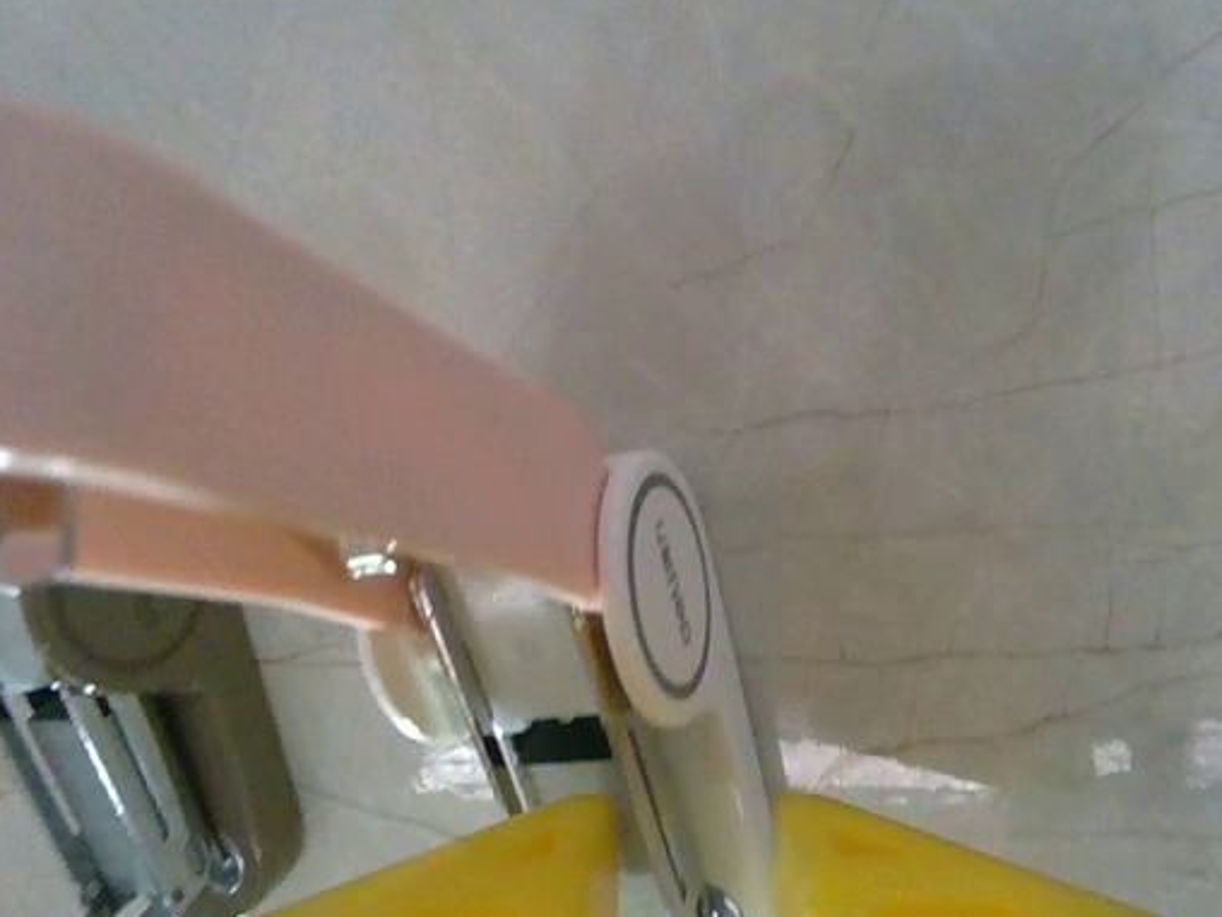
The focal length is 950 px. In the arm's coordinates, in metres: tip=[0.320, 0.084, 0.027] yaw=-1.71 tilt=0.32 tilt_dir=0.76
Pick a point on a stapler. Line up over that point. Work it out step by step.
Stapler: at (138, 376)
Going straight down, the gripper lands at: (696, 828)
Offset right in the picture ≈ -0.012 m
Offset up in the picture ≈ 0.052 m
Picture right, in the arm's axes = (cos(yaw), sin(yaw)) = (cos(-1.71), sin(-1.71)) = (-0.139, -0.990)
Picture up, in the arm's axes = (-sin(yaw), cos(yaw)) = (0.990, -0.139)
Move = offset right × picture right + offset up × picture up = -0.012 × (-0.139, -0.990) + 0.052 × (0.990, -0.139) = (0.053, 0.005) m
New position = tip + move = (0.320, 0.084) + (0.053, 0.005) = (0.373, 0.089) m
Length of the move = √(0.053² + 0.005²) = 0.053 m
Lined up to begin with (within 0.02 m)? 0.053 ≥ 0.02, so no
